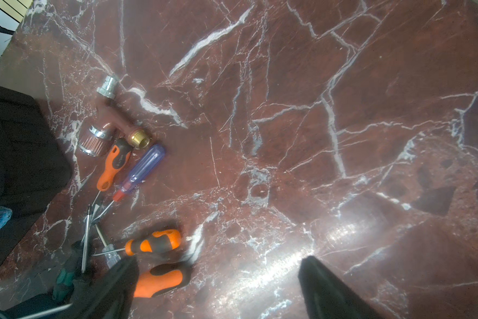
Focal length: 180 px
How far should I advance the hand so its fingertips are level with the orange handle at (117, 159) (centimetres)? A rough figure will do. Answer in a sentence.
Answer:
In the pointing direction, the distance still to close between the jaws and the orange handle at (117, 159) is 16 cm.
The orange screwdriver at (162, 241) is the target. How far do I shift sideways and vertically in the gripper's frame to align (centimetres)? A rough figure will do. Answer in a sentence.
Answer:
To line the gripper up with the orange screwdriver at (162, 241) in its own frame, it should move 7 cm left and 10 cm down.
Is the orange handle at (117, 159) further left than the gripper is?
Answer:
Yes
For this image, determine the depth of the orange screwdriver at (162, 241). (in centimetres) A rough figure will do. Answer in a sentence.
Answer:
The estimated depth of the orange screwdriver at (162, 241) from the camera is 23 cm.
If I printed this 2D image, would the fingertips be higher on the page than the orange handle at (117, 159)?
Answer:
No.
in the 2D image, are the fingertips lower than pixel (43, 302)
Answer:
No.
